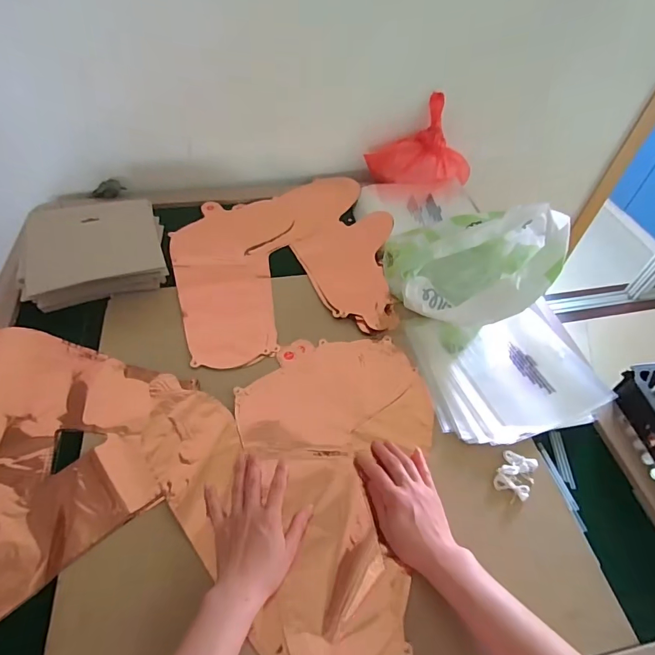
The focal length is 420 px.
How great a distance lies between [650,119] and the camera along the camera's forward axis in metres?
1.066

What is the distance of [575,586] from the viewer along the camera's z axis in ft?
1.549

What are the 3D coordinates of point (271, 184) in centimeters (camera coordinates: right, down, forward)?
(-12.5, -32.0, 93.5)

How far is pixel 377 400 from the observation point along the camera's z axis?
608 millimetres

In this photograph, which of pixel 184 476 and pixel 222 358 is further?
pixel 222 358

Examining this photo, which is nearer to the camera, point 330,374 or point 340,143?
point 330,374

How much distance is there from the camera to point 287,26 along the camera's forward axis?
797 mm

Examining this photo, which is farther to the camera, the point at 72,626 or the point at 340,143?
the point at 340,143

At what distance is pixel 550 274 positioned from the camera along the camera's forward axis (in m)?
0.612

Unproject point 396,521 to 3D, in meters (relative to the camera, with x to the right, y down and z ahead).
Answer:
(0.077, 0.218, 0.471)

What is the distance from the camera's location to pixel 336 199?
0.886 metres

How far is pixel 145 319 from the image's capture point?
67.3 cm

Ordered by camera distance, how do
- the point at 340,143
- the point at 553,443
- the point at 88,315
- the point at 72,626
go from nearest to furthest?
the point at 72,626
the point at 553,443
the point at 88,315
the point at 340,143

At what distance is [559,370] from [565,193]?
766 millimetres

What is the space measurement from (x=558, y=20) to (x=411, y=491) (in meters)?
1.051

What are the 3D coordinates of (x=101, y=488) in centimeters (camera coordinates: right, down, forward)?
(-27.1, 19.2, 50.1)

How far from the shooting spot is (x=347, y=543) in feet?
1.571

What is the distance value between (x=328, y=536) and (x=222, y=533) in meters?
0.121

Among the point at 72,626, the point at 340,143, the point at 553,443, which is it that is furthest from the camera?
the point at 340,143

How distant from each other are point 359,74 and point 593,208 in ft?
2.836

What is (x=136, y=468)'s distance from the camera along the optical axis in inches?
20.44

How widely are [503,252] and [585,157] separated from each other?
24.08 inches

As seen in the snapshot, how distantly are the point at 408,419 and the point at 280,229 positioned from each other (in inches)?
18.21
